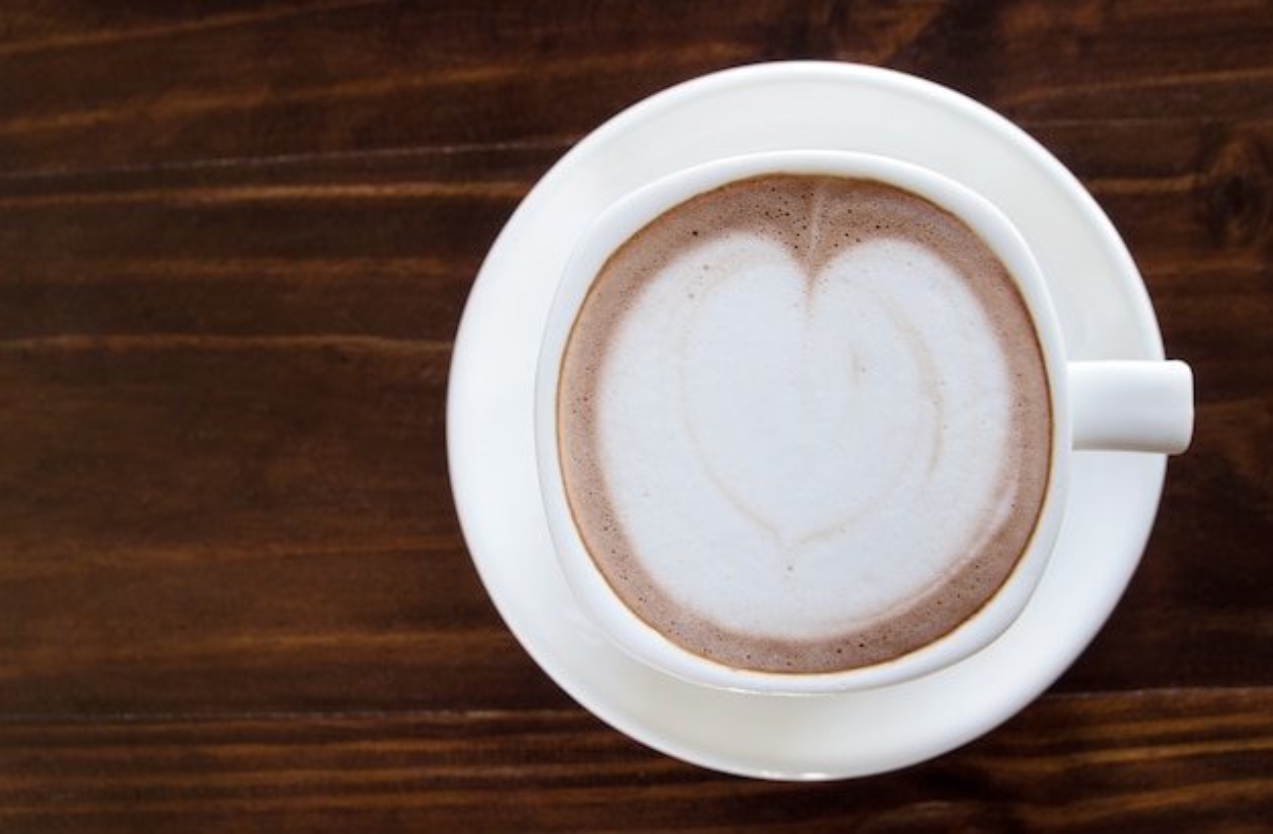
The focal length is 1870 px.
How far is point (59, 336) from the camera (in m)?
0.468
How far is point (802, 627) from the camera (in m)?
0.359
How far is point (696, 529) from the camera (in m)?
0.360
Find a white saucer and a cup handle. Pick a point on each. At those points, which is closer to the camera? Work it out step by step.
White saucer: at (509, 430), depth ≈ 39.2 cm
Cup handle: at (1131, 405), depth ≈ 34.6 cm
Compare the depths: 34.6 < 39.2
Closer: cup handle
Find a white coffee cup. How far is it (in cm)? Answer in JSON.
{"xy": [1072, 420], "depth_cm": 35.0}
